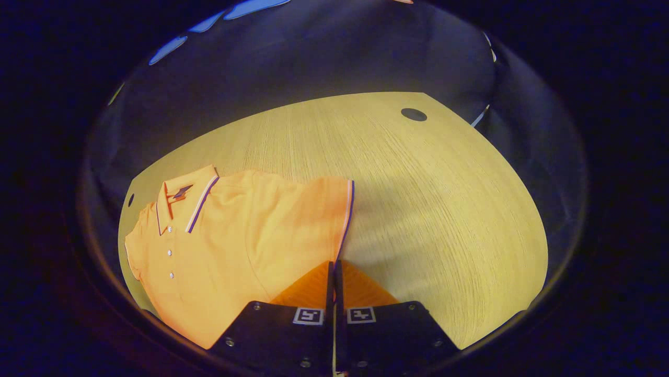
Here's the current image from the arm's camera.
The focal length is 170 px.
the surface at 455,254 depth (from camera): 5.2 in
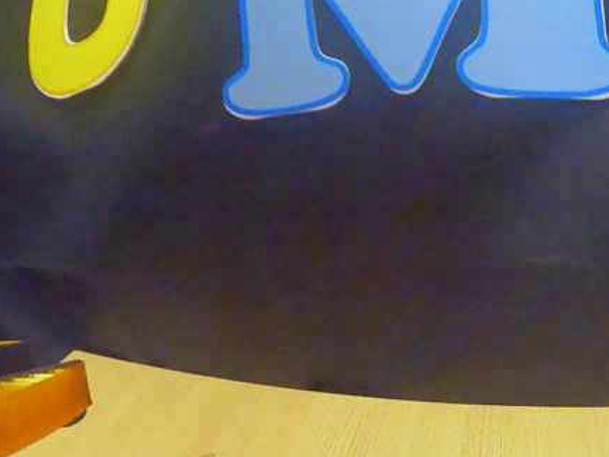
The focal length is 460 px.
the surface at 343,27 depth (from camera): 14.0 in
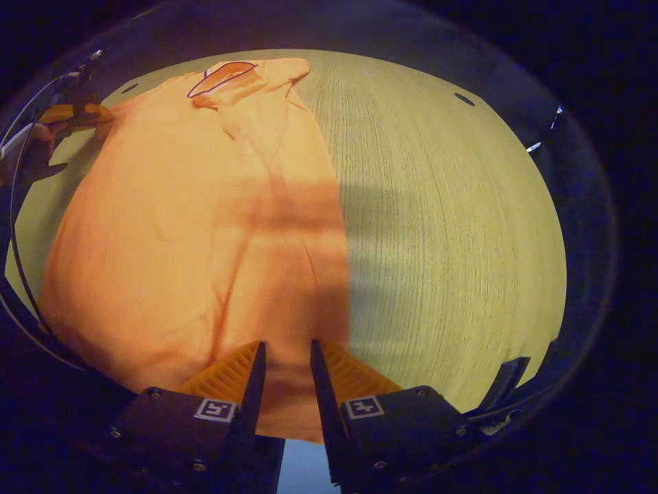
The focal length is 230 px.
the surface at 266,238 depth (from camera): 5.7 in
